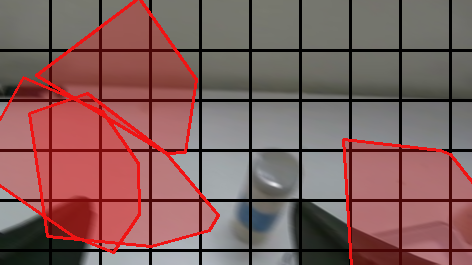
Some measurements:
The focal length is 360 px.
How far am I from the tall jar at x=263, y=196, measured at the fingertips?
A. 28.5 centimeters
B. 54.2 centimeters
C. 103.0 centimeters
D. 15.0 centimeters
A.
